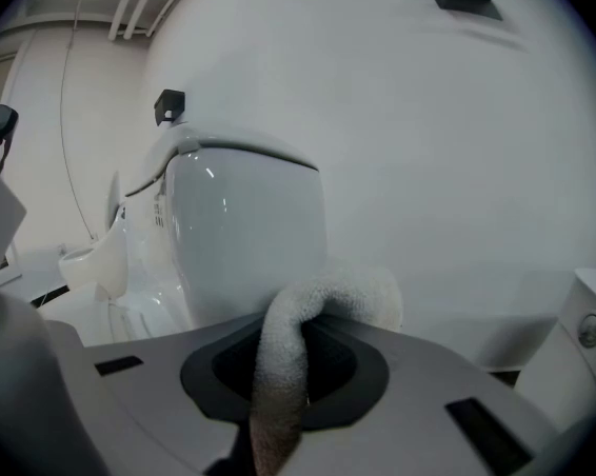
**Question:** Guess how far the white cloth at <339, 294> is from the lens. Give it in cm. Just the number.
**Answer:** 9.5

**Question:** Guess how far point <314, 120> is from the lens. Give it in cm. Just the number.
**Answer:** 32.7

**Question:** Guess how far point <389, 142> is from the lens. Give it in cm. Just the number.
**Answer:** 27.4

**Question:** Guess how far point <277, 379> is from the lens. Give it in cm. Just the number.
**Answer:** 7.5

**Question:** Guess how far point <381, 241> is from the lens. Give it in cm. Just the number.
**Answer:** 32.9

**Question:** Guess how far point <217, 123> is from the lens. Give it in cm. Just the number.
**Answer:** 45.4

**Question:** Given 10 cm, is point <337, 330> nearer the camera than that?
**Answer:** Yes

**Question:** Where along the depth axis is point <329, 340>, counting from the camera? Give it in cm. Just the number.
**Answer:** 7.4

